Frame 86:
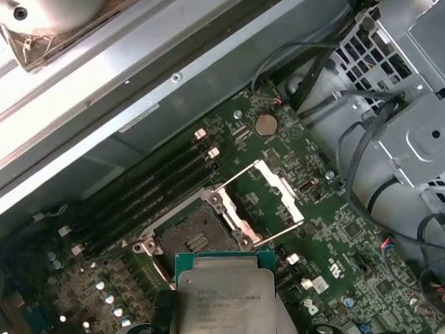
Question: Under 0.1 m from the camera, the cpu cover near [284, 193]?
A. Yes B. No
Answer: B

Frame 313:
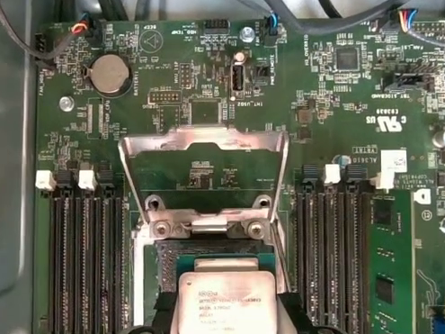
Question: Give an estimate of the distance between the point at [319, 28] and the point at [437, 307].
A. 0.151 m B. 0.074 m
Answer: A

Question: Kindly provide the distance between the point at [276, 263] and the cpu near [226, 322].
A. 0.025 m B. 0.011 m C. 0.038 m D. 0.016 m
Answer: C

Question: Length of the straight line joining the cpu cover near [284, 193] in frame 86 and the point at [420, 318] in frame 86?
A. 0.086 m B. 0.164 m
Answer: B

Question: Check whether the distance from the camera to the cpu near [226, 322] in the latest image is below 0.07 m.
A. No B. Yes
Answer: A

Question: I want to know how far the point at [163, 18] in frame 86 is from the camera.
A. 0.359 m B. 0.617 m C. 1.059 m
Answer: A

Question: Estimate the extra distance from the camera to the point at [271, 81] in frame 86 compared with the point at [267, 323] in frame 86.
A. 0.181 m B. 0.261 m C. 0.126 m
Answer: A

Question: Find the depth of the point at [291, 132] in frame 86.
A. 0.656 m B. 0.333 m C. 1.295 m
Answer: B

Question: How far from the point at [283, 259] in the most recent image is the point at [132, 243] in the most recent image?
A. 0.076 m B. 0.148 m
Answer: A

